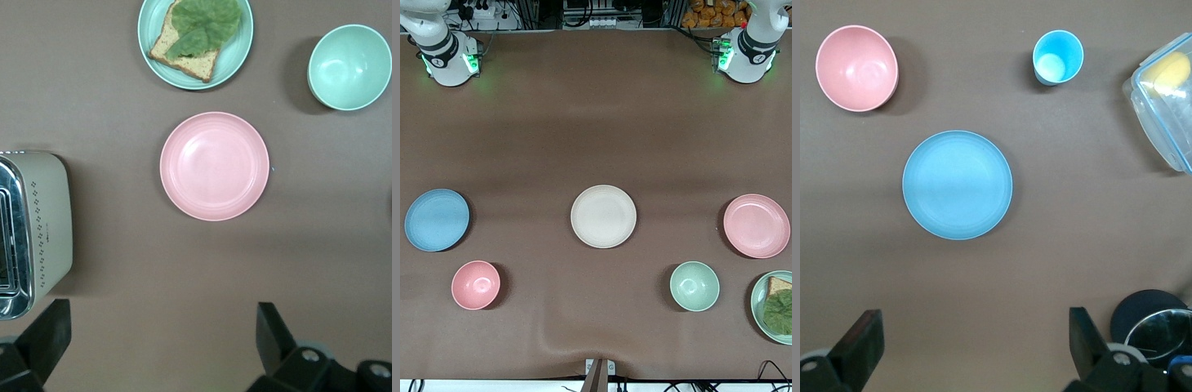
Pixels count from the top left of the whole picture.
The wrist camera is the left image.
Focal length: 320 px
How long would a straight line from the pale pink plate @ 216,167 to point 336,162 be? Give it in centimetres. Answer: About 22.5 centimetres
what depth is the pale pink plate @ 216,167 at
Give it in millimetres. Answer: About 602 millimetres
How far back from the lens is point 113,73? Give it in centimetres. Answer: About 57.6 centimetres
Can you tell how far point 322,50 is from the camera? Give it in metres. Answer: About 0.547 metres
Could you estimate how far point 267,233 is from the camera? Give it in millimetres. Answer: About 621 millimetres
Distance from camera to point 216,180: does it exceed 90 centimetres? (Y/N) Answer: N
